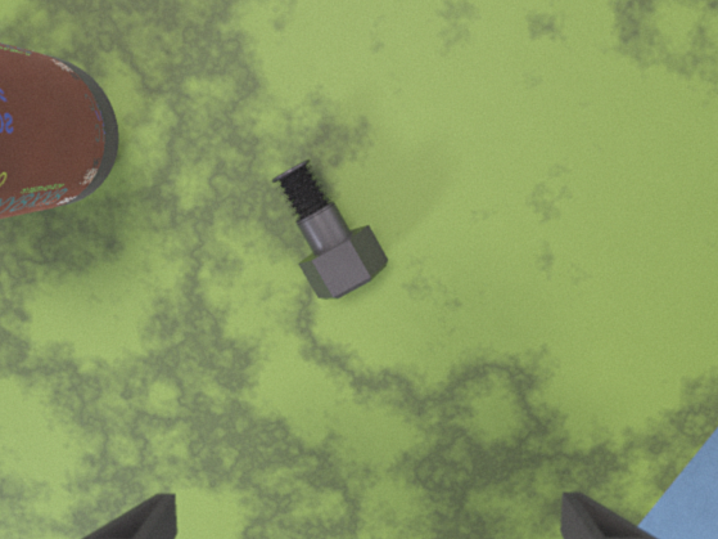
lateral gap from the fingertips to the bolt (centimetres; use signs: + is right): -1.7
the spot at [685, 134] or the spot at [167, 252] closer to end-of-arm tool: spot at [167, 252]
left or right from the gripper to the spot at [416, 423]: right
the bolt depth along approach from fingertips (centimetres): 15.2
TCP to the spot at [416, 423] along tool axis (centimetres): 17.7
